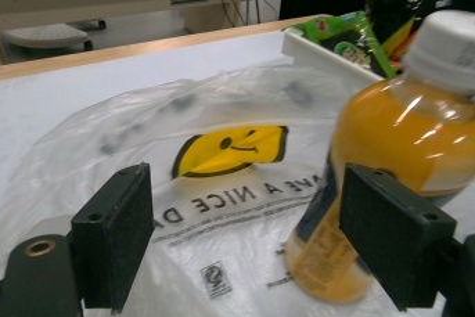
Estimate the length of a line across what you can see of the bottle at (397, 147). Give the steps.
Real size ≈ 5.7 cm
Opposite edges: (349, 102), (447, 194)
Size in the image = √((447 - 349)² + (194 - 102)²) = 134 px
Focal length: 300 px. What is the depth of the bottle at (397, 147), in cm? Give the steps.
Distance = focal length · real size / size in the image = 300 · 5.7 / 134 = 12.8 cm
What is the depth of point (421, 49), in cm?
11.8
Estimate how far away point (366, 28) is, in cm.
36.5
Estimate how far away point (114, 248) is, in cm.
7.0
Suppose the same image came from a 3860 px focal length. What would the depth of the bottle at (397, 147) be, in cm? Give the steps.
Distance = focal length · real size / size in the image = 3860 · 5.7 / 134 = 164.2 cm
